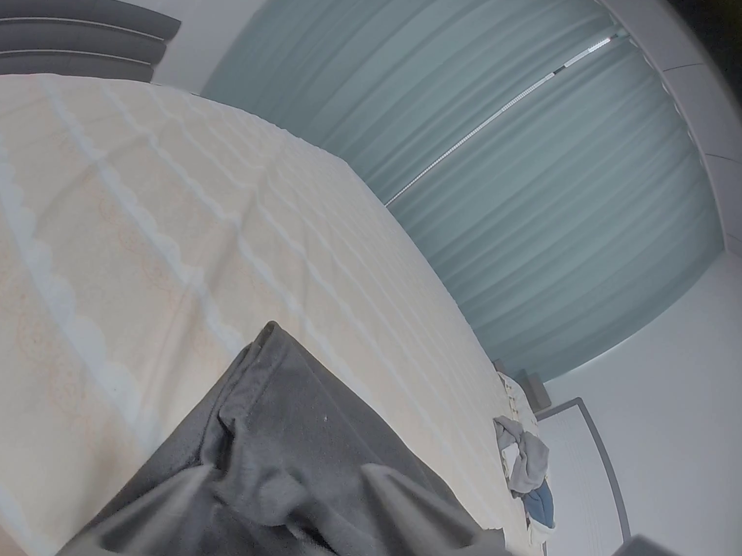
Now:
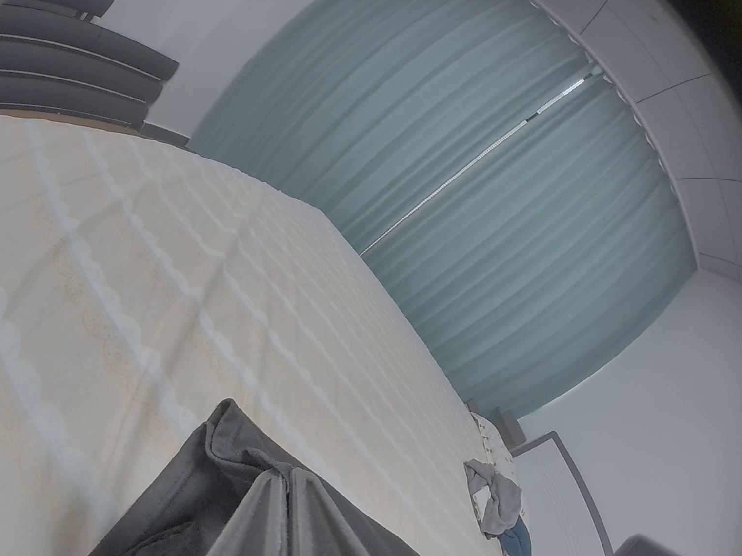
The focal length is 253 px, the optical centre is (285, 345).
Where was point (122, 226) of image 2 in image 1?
[151, 157]
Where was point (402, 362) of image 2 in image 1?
[432, 311]
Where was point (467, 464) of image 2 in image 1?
[496, 420]
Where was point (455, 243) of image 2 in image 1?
[483, 195]
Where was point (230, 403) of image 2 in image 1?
[274, 326]
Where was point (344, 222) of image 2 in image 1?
[366, 173]
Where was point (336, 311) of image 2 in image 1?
[368, 254]
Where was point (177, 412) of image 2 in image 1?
[223, 329]
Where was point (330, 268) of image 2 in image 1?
[358, 213]
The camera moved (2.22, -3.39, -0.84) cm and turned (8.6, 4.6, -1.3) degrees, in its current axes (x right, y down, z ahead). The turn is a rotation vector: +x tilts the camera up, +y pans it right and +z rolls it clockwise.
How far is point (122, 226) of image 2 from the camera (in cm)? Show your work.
Match in image 1: (151, 157)
Lens distortion: too large to triangulate
Estimated depth: about 21.0 cm
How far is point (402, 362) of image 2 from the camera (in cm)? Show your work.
Match in image 1: (432, 311)
Lens distortion: too large to triangulate
Estimated depth: about 66.9 cm
